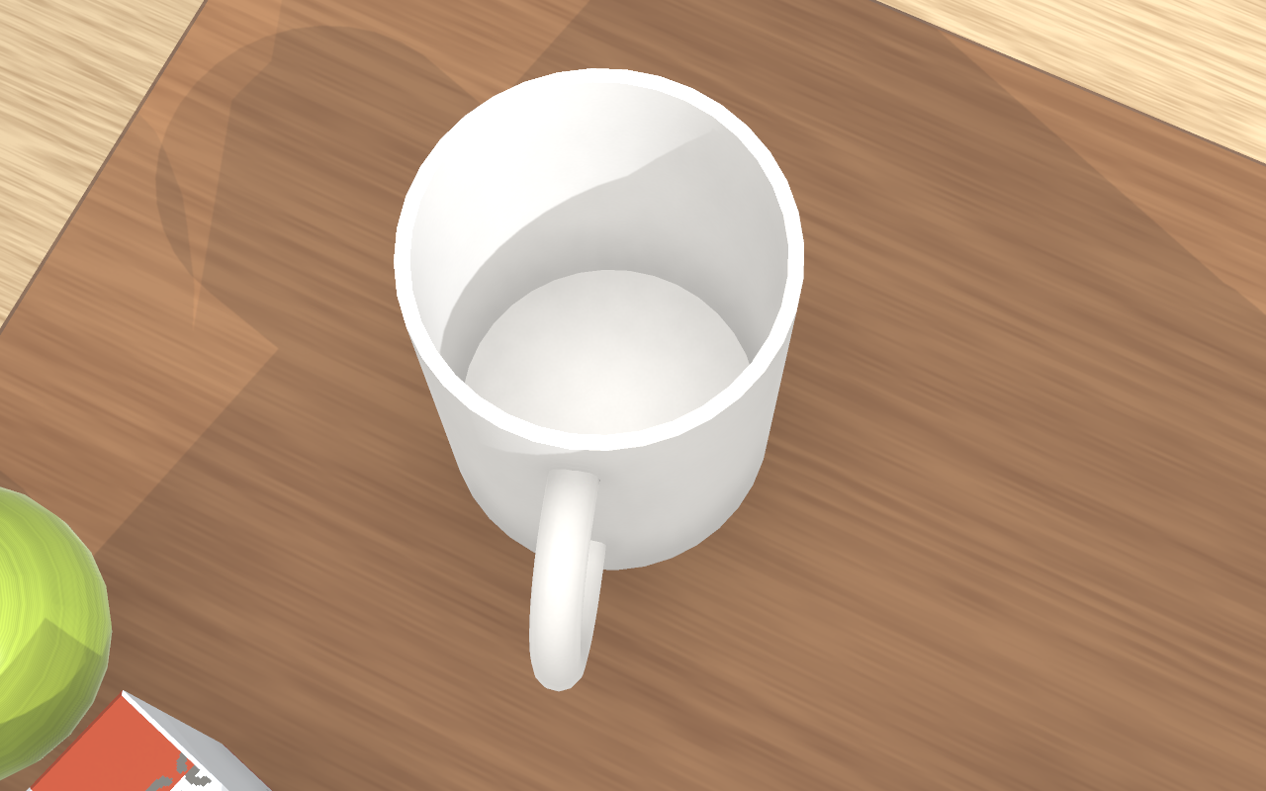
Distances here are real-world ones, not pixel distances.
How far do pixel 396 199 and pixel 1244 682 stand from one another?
0.769 ft

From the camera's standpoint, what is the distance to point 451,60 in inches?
18.71

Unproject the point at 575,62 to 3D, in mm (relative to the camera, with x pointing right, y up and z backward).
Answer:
(-15, 85, -475)

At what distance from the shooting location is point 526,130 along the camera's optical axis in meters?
0.370

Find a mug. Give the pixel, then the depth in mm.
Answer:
[600, 323], 449 mm

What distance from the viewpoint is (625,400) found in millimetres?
443

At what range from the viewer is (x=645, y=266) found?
0.448 metres

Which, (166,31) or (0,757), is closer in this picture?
(0,757)

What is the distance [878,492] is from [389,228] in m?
0.137

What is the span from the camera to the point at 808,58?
47.5cm

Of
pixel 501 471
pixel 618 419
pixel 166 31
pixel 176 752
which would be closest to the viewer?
pixel 176 752

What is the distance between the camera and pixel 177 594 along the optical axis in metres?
0.434

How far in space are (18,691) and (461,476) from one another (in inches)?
4.49

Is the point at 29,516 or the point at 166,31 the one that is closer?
the point at 29,516

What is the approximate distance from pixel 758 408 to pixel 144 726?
130 millimetres

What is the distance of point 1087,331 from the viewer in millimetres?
452

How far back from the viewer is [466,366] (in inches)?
17.41

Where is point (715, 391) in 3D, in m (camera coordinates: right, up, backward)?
(0.020, 0.001, -0.444)
